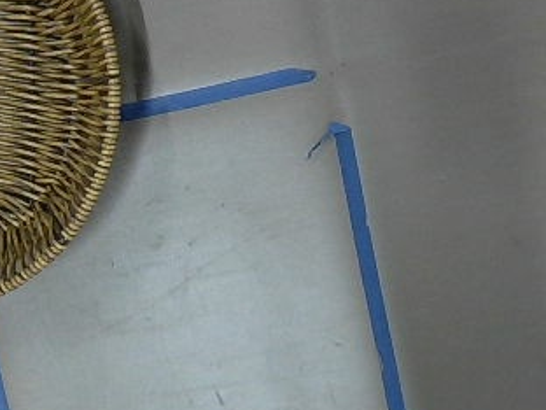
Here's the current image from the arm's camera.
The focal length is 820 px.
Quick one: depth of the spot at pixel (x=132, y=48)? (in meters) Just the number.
0.465
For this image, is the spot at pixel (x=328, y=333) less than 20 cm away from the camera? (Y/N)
N
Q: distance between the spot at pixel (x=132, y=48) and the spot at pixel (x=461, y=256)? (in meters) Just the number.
0.220
